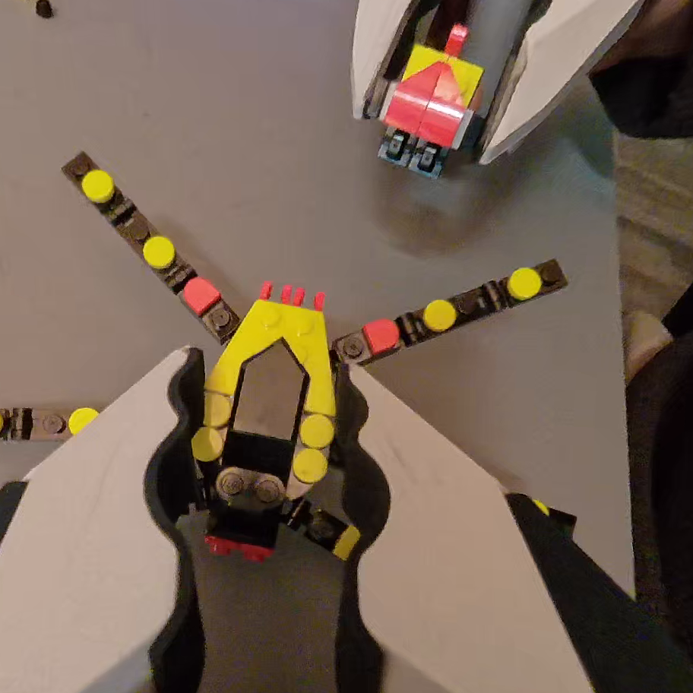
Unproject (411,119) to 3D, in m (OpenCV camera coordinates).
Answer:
(0.012, -0.048, 0.145)

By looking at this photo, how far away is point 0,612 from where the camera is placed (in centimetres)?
6.6

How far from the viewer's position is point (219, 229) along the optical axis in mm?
240

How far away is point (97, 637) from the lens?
0.064 metres

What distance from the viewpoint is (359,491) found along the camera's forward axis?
0.106m

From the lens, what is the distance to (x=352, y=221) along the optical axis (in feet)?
0.889

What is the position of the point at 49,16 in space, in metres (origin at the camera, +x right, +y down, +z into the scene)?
(-0.131, -0.139, 0.271)

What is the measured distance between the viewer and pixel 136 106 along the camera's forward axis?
26.1cm

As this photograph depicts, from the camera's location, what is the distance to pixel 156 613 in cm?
6.8

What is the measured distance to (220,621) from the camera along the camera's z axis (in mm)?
157

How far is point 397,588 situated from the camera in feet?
0.247
